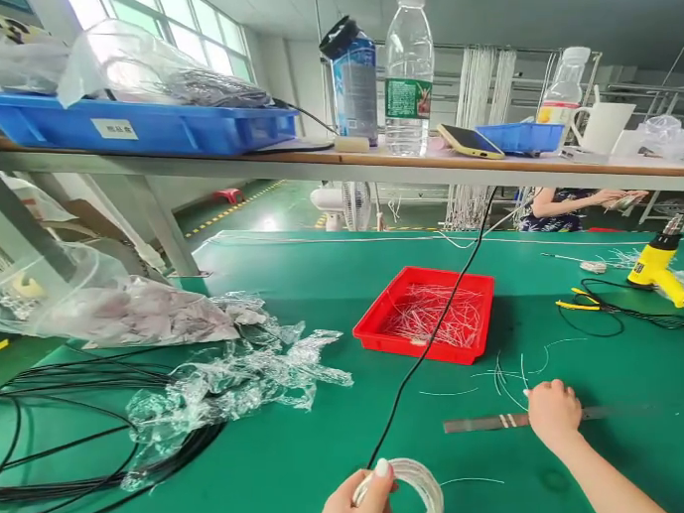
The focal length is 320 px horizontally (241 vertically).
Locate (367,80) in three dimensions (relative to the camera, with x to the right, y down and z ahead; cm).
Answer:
(4.9, -34.8, 54.0)

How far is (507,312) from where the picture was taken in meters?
0.696

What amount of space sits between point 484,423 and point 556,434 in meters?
0.112

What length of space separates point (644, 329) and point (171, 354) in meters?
0.997

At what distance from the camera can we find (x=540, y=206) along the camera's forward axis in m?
1.383

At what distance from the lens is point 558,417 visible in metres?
0.342

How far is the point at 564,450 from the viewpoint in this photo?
0.978 feet

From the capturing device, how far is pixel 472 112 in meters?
2.145

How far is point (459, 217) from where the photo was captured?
8.683ft

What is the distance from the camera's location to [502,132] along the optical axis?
529mm

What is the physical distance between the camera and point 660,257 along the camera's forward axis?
699 millimetres

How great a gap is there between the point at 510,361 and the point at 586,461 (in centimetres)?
25.9

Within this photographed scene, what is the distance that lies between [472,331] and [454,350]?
11.3 centimetres

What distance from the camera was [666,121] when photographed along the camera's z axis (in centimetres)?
51.0

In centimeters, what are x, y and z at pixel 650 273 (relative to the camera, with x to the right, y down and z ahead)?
(88.0, 5.5, 72.2)

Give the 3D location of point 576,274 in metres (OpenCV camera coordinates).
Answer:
(0.741, 0.069, 0.865)

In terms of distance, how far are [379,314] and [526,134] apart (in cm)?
51.8
